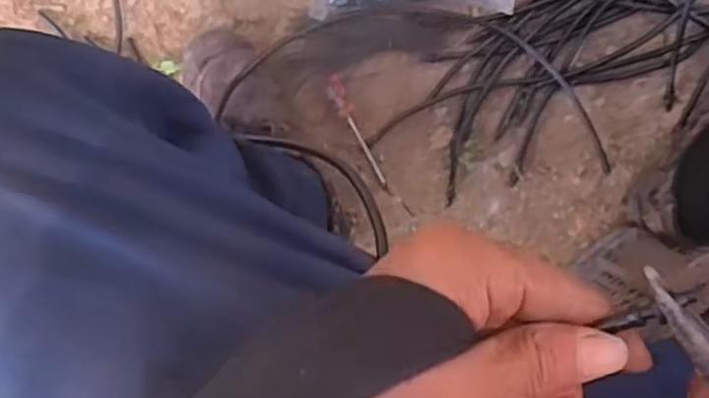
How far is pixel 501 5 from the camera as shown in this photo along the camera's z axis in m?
0.675

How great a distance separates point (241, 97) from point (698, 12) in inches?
16.94

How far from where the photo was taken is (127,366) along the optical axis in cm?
28.3

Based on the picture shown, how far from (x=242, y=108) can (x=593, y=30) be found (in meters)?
0.337

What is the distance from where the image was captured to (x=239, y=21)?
75.6cm

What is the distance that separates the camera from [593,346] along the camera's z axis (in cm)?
23.5

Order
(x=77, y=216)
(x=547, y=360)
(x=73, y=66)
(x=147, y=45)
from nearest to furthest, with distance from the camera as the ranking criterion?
(x=547, y=360), (x=77, y=216), (x=73, y=66), (x=147, y=45)

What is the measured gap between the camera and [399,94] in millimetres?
746

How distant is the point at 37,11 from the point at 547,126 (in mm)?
539

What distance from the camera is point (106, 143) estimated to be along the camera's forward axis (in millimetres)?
299

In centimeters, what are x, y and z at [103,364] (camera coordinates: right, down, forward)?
(-9.6, 6.3, 28.2)

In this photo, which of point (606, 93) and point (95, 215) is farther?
point (606, 93)

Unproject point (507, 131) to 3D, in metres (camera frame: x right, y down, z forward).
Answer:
(0.150, -0.066, 0.726)

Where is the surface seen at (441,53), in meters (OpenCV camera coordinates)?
(0.086, -0.143, 0.727)

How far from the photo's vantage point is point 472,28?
71.2 cm

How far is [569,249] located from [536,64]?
181 mm

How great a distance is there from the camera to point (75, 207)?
0.927 feet

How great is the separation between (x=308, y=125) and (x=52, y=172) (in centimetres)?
46.6

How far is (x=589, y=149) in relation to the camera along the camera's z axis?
27.85 inches

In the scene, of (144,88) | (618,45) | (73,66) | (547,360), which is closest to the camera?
(547,360)

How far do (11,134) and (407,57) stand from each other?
503mm

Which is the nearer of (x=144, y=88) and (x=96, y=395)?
(x=96, y=395)

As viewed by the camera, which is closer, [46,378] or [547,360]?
[547,360]
